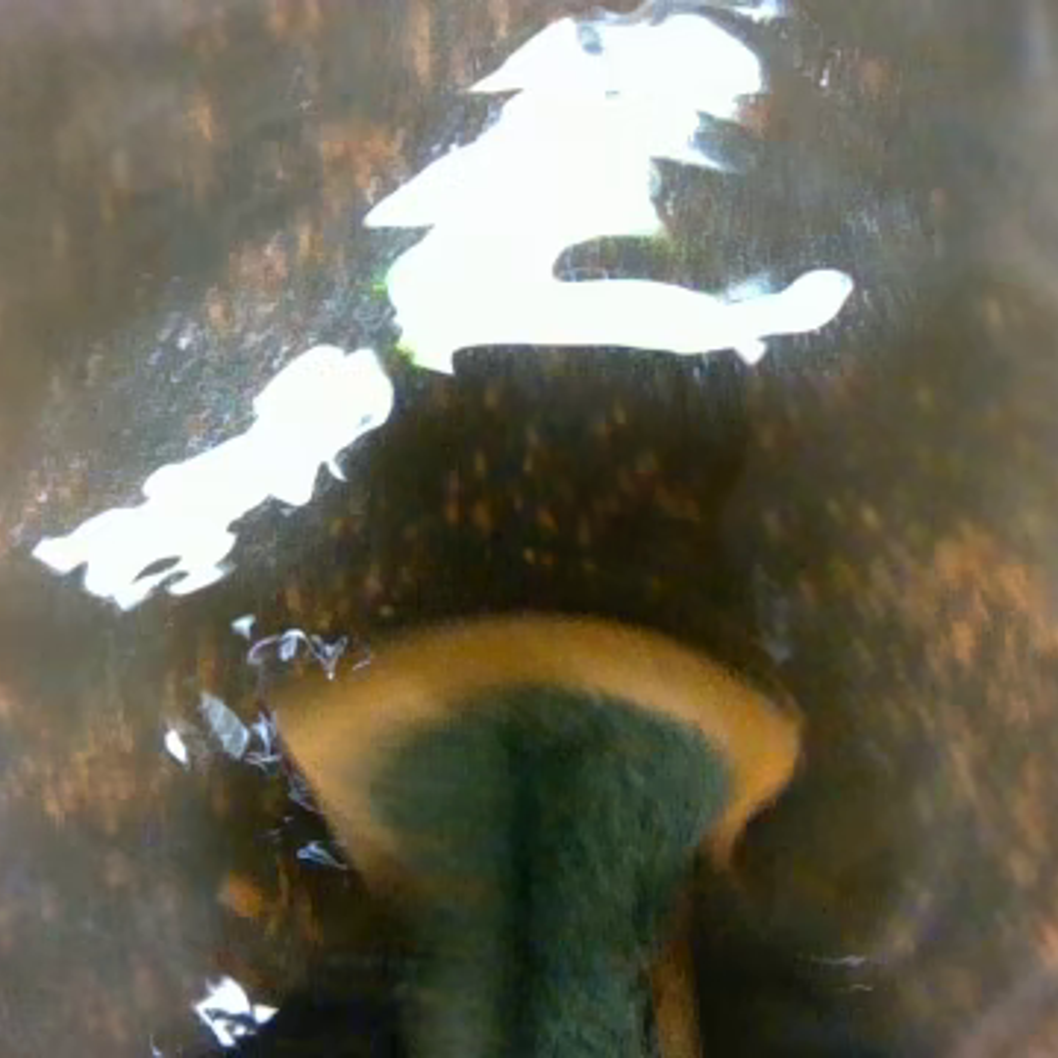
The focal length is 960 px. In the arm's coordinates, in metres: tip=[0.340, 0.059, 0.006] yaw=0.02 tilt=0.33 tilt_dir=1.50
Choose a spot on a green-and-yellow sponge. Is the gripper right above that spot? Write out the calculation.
Green-and-yellow sponge: at (545, 809)
Where the gripper would land: (548, 875)
Offset right in the picture ≈ -0.001 m
Offset up in the picture ≈ 0.014 m
Picture right, in the arm's axes = (cos(yaw), sin(yaw)) = (cos(0.02), sin(0.02)) = (1.000, 0.020)
Picture up, in the arm's axes = (-sin(yaw), cos(yaw)) = (-0.020, 1.000)
Move = offset right × picture right + offset up × picture up = -0.001 × (1.000, 0.020) + 0.014 × (-0.020, 1.000) = (-0.001, 0.014) m
New position = tip + move = (0.340, 0.059) + (-0.001, 0.014) = (0.339, 0.073) m
Length of the move = √((-0.001)² + 0.014²) = 0.014 m
Lined up (within 0.02 m)? 0.014 < 0.02, so yes
